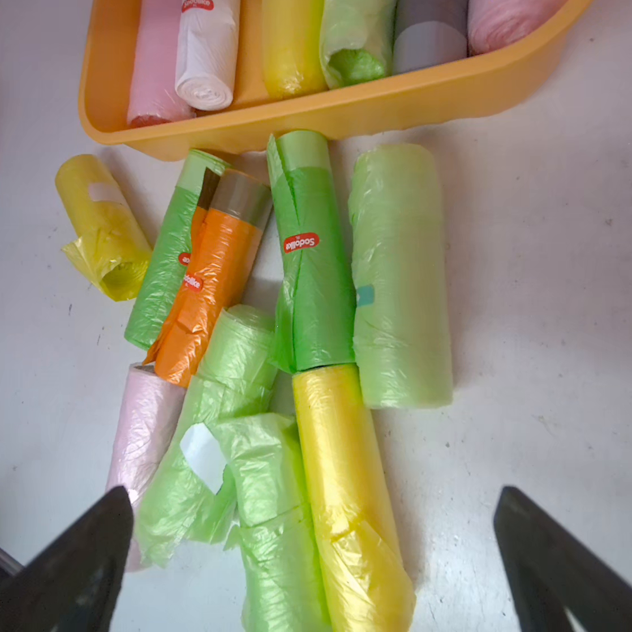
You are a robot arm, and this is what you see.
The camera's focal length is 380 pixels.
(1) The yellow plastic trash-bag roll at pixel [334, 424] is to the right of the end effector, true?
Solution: yep
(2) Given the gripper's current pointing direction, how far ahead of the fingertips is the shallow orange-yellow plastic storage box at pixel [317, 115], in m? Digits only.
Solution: 0.189
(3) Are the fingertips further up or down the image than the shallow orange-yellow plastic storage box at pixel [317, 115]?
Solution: down
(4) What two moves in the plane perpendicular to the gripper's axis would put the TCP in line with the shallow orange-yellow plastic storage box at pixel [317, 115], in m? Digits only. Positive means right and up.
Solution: (0.001, 0.074)
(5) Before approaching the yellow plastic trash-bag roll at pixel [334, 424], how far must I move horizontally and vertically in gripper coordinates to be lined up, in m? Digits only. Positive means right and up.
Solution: (0.012, -0.072)
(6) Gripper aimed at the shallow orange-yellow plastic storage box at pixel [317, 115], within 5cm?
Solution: nope
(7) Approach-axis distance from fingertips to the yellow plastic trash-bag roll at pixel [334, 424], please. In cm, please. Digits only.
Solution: 10.1
